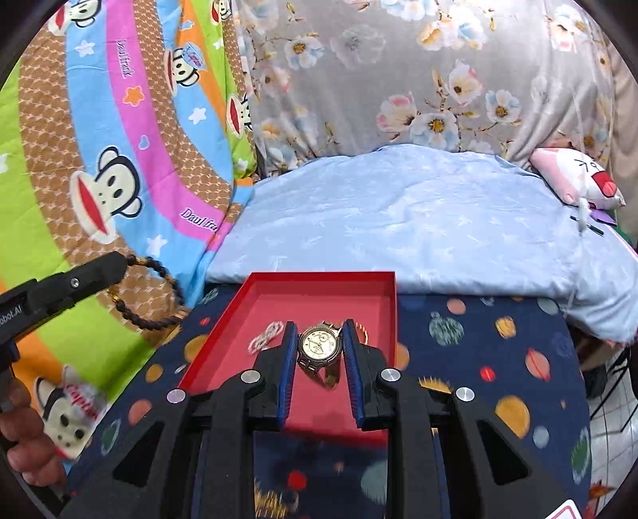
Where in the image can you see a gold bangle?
[362, 329]

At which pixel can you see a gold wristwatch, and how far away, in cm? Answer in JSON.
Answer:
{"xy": [319, 343], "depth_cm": 11.5}

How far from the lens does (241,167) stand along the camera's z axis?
0.871 m

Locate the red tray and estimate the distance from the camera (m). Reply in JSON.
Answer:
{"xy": [255, 304], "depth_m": 0.418}

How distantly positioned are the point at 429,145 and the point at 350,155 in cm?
36.6

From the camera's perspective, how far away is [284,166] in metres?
1.126

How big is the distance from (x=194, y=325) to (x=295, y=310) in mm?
192

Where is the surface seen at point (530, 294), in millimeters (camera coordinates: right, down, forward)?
(350, 42, 299)

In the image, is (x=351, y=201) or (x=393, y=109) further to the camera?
(x=393, y=109)

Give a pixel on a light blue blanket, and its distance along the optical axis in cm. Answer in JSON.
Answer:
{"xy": [398, 223], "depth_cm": 50.5}

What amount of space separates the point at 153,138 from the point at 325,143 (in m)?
0.753

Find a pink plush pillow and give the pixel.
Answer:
(574, 179)

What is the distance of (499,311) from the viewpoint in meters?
0.304

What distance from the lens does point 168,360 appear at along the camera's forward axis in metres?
0.333

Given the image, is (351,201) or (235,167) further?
(235,167)

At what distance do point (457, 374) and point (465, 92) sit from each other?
1010 millimetres

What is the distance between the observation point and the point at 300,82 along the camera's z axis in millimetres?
827

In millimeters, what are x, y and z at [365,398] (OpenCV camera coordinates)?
(15, 42, 72)

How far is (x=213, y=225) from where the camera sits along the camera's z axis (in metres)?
0.565

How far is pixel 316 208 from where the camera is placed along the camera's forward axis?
0.633m

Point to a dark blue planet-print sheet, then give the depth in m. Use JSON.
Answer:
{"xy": [479, 360], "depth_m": 0.251}

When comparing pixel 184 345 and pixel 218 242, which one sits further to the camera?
pixel 218 242

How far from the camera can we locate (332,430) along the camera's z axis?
222 millimetres
